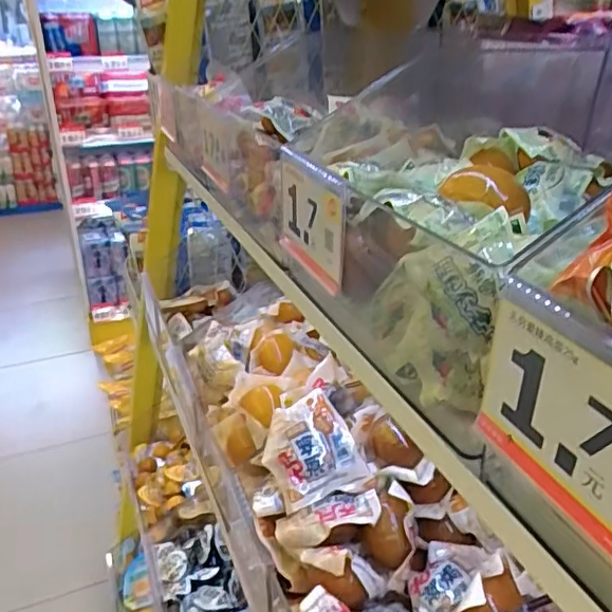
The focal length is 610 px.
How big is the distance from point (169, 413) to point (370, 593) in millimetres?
743

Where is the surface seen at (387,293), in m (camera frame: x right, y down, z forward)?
(0.040, -0.006, 0.301)

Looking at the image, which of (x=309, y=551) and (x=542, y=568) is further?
(x=309, y=551)

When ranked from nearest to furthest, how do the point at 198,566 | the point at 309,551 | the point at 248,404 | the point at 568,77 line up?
the point at 309,551 → the point at 248,404 → the point at 198,566 → the point at 568,77

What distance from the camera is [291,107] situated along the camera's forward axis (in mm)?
485

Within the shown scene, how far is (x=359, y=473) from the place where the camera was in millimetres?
431

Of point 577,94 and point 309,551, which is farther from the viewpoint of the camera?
point 577,94

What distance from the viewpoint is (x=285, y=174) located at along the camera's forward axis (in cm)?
38.4

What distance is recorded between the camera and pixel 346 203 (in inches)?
12.35

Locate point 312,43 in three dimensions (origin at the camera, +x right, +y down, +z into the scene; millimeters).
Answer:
(8, -349, 813)

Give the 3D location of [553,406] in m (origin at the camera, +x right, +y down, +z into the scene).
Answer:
(0.078, 0.032, 0.193)

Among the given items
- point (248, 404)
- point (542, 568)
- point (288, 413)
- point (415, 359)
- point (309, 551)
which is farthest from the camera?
point (248, 404)

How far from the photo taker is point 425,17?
2.783 feet

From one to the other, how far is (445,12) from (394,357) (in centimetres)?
78.4

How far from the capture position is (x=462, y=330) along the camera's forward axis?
24.5cm

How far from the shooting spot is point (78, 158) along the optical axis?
230.3 centimetres

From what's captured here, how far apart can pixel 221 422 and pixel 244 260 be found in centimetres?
44.4

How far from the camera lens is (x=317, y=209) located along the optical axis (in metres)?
0.345

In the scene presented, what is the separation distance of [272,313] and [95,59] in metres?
2.048

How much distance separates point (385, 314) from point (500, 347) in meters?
0.094

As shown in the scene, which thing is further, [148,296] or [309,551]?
[148,296]

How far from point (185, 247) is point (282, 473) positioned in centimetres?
55.2

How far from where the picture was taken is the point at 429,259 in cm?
26.1
